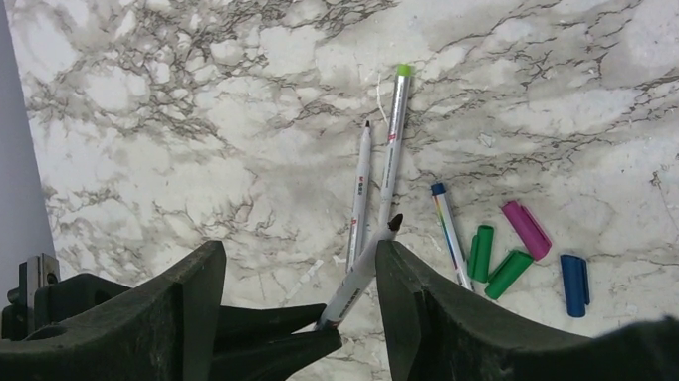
> For a narrow frame that holds only half the photo, left or right, which half should go in so the blue cap at [574, 285] is included?
right
> If I flick the blue cap at [574, 285] sideways toward whichever left-or-right border of the image is farthest, does it go left or right?
left
